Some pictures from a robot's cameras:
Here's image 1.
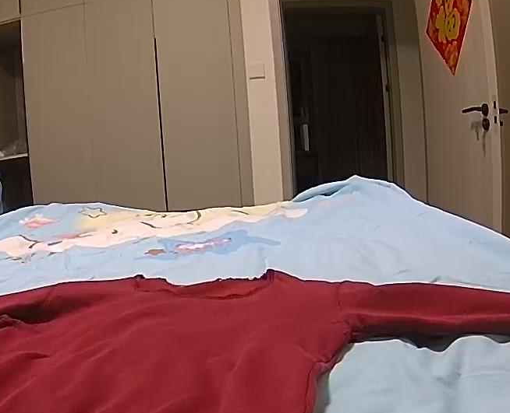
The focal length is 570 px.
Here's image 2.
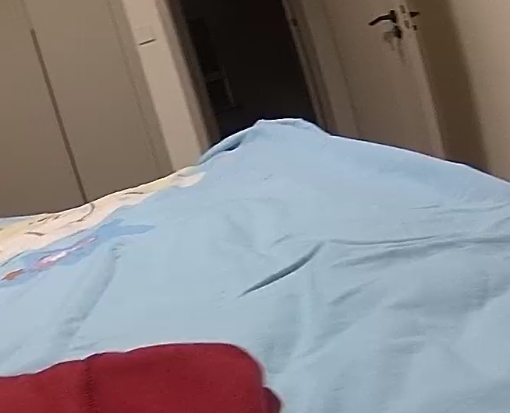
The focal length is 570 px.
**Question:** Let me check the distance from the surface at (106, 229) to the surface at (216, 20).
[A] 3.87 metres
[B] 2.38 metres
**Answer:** [A] 3.87 metres

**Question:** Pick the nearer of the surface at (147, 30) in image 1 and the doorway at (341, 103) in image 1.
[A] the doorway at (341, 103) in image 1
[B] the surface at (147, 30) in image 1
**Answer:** [B] the surface at (147, 30) in image 1

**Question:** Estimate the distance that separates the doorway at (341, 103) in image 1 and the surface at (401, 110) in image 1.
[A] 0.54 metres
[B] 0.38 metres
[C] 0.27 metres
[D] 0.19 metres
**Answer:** [A] 0.54 metres

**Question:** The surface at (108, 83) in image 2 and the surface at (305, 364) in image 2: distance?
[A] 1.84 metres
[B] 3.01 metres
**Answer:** [B] 3.01 metres

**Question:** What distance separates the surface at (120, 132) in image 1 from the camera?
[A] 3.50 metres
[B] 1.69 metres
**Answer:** [A] 3.50 metres

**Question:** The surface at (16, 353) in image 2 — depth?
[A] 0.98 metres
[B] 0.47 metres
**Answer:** [B] 0.47 metres

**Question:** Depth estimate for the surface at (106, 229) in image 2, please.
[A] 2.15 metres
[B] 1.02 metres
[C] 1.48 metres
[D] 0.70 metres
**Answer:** [B] 1.02 metres

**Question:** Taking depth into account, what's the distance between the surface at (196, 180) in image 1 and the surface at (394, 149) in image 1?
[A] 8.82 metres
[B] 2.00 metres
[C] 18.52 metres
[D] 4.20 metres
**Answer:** [B] 2.00 metres

